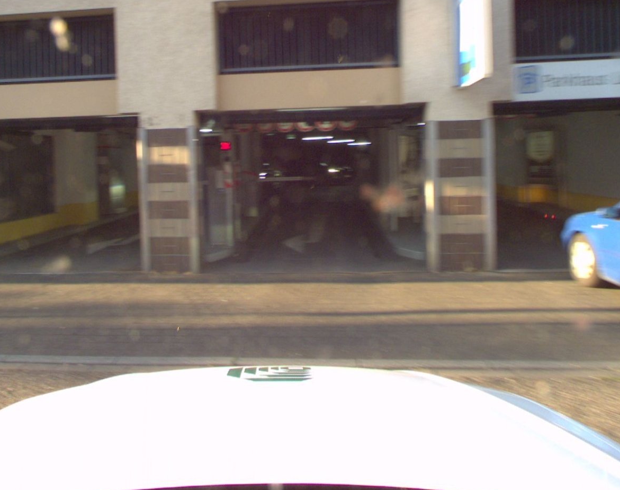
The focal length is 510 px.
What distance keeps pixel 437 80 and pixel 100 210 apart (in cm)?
1033

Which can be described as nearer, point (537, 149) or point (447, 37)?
point (447, 37)

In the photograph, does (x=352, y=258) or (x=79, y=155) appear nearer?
(x=352, y=258)

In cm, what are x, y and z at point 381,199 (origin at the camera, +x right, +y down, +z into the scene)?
(195, -131, 1476)

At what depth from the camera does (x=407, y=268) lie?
7455 mm

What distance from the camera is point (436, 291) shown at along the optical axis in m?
6.31

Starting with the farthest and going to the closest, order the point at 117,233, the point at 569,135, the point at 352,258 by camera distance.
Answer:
the point at 569,135 → the point at 117,233 → the point at 352,258

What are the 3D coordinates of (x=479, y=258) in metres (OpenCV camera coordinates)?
(2.23, 0.14, 7.22)

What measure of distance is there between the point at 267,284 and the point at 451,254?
252cm

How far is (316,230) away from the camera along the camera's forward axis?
11049mm

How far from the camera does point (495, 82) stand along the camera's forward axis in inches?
270

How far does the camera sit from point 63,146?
11.5 meters

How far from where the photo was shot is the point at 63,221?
11.7 m

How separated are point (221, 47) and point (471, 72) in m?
3.43

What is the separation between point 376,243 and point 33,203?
7297mm

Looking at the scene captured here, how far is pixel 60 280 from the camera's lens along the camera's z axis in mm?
6891

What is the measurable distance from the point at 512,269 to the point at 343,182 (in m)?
23.8

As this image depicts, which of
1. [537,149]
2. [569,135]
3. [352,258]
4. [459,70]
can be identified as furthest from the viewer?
[537,149]

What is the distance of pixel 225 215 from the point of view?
882 centimetres

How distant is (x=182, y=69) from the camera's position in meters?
6.82

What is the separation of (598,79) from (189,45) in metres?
5.58

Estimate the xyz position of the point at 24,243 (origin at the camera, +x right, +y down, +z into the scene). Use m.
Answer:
(-5.42, -0.01, 9.32)

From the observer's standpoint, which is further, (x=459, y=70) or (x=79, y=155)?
(x=79, y=155)
